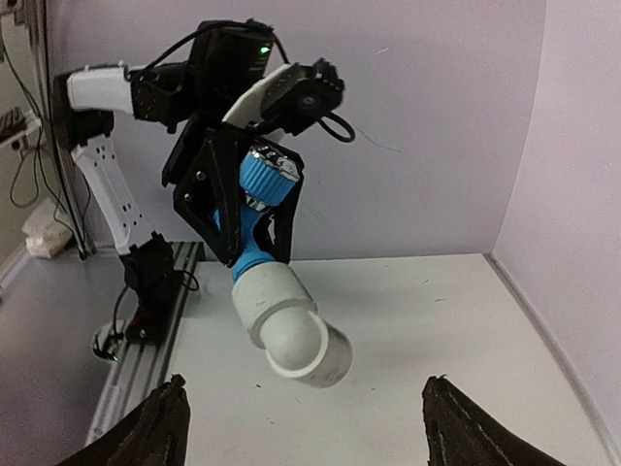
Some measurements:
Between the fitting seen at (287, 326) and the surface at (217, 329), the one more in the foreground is the fitting seen at (287, 326).
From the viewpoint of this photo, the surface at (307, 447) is 0.394 m away.
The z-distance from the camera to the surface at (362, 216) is 0.733 m.
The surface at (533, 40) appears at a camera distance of 0.522 m.
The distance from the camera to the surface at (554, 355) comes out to 0.506 m.
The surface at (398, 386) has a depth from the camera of 0.476 m.
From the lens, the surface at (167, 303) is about 0.597 m away.
